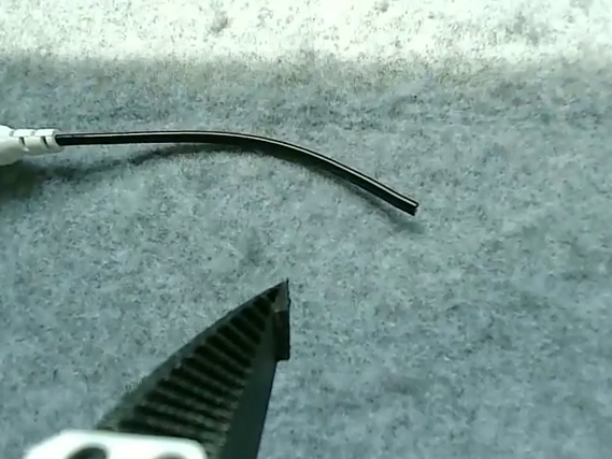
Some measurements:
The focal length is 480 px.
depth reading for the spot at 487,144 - 15.5 cm
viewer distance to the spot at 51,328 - 17.0 cm
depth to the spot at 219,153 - 17.2 cm
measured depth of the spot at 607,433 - 13.3 cm
